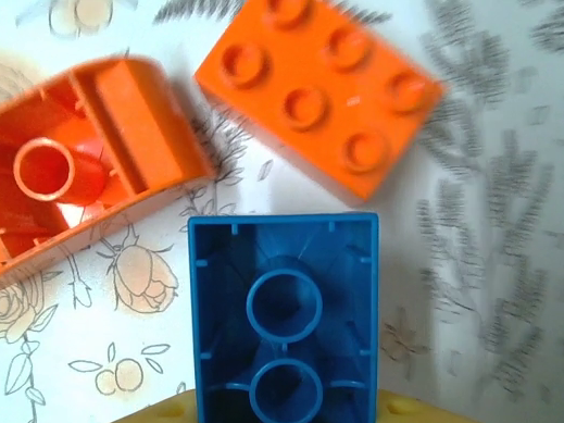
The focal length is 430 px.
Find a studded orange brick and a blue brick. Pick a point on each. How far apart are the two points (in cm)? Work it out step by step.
Studded orange brick: pixel (322, 98), depth ≈ 9.2 cm
Blue brick: pixel (284, 359), depth ≈ 7.3 cm
Gap across the image ≈ 5.2 cm
Depth gap = 9.2 - 7.3 = 1.9 cm
Straight-line distance = sqrt(gap across the image^2 + depth gap^2) = sqrt(5.2^2 + 1.9^2) = 5.5 cm
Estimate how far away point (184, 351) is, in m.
0.114
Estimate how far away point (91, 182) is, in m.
0.100
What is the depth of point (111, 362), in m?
0.114
